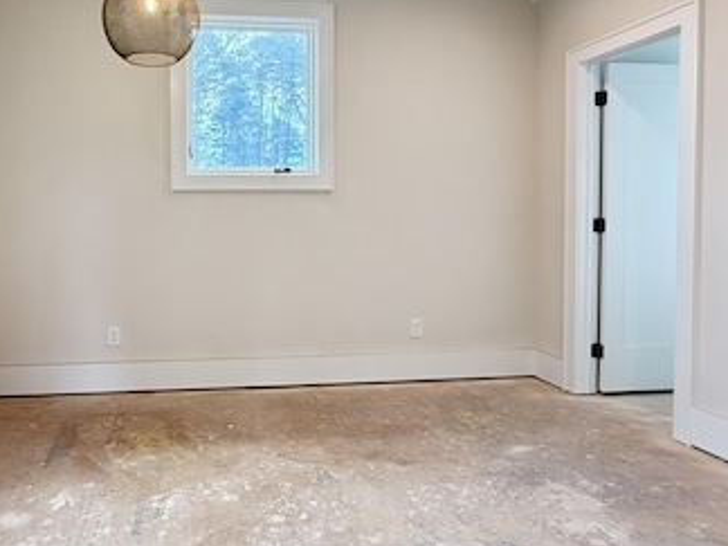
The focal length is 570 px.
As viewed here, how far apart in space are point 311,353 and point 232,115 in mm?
1628

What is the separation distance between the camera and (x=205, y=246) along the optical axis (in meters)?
3.51

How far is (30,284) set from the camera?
317cm

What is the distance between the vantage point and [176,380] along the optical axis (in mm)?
3495

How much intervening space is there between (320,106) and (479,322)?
1.80 metres

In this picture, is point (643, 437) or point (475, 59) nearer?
point (643, 437)

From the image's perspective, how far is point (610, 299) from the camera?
3.86m

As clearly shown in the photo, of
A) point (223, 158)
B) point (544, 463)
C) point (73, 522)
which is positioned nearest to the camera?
point (73, 522)

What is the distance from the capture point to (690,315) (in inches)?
121

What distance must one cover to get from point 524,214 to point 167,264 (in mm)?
2421

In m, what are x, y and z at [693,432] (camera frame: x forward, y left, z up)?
(3.12, -1.46, -0.72)

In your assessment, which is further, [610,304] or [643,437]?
[610,304]

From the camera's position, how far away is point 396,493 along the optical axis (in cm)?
239

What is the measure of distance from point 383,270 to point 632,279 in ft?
4.81

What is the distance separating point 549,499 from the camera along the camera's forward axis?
8.04ft

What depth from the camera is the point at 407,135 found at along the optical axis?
3.88 m

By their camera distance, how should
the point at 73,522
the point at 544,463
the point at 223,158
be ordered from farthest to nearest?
the point at 223,158
the point at 544,463
the point at 73,522

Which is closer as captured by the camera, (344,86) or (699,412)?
(699,412)

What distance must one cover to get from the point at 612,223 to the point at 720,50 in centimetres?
116

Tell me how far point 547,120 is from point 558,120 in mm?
124

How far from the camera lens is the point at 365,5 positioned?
3.70m

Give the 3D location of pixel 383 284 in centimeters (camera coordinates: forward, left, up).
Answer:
(392, -7, -6)

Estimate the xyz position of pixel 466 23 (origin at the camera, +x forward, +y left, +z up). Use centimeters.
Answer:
(394, -63, 168)
